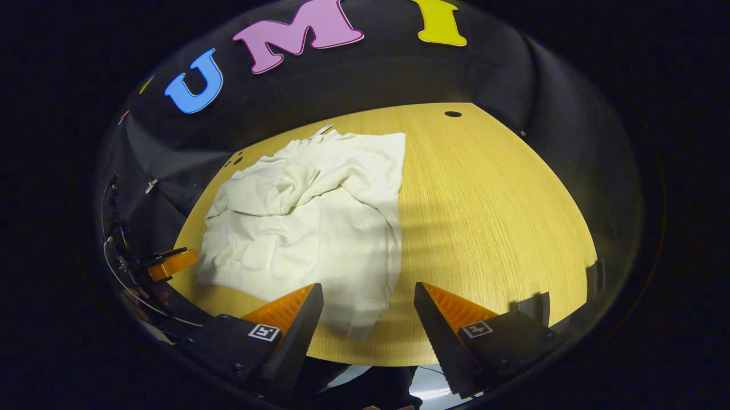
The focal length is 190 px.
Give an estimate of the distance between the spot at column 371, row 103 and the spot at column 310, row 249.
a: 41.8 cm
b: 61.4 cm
b
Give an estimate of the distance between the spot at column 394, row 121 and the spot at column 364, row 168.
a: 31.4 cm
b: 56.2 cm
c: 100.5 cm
a
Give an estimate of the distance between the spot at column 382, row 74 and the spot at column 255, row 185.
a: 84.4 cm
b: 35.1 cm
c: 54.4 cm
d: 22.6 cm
c
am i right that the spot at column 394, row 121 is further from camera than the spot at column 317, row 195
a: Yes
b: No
a
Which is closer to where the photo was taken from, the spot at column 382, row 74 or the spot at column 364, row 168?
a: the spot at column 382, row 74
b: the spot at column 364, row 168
b
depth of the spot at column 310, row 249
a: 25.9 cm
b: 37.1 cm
a
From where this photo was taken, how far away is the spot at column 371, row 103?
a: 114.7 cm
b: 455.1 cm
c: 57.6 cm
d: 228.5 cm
c
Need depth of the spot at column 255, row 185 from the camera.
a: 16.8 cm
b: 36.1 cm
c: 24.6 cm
b
